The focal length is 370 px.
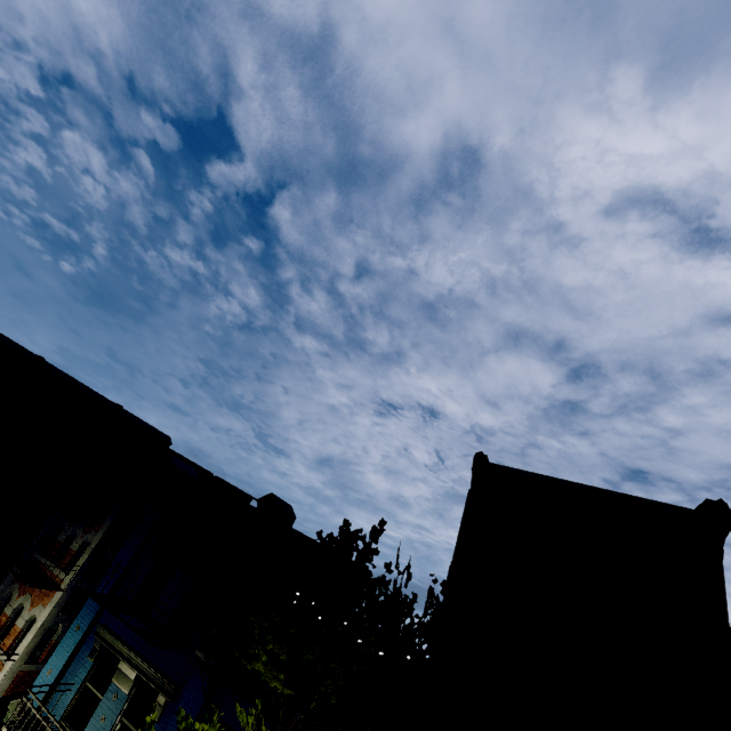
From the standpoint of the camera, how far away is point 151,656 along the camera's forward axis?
10.3 metres

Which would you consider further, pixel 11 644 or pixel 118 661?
pixel 11 644

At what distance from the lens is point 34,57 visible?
7794 cm

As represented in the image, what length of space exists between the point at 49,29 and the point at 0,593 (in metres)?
114

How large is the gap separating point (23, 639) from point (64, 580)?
203 centimetres

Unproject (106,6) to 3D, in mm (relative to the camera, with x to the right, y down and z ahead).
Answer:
(-56138, -77949, 79312)

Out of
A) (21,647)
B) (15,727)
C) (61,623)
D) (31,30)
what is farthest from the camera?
(31,30)

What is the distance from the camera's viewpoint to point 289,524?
11.6 meters

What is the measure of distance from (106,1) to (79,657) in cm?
12023

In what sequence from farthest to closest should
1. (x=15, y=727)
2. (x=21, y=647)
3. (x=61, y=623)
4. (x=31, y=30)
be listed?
(x=31, y=30) → (x=61, y=623) → (x=21, y=647) → (x=15, y=727)

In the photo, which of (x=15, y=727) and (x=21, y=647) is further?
(x=21, y=647)

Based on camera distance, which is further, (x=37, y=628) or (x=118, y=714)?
(x=37, y=628)

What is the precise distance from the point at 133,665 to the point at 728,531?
594 inches

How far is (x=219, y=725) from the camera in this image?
270 inches

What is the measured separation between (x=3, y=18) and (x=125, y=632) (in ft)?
386

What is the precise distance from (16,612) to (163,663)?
24.4 feet

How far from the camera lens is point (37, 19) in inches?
2955

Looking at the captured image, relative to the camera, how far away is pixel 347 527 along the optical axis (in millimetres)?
5852

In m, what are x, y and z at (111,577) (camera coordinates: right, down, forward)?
(-7.75, 6.46, 11.15)

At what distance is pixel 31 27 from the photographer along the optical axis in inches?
2963

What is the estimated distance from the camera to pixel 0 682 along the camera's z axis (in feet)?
37.1

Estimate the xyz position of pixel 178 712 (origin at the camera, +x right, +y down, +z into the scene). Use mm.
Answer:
(-3114, 5780, 6094)

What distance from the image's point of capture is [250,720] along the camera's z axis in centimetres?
659
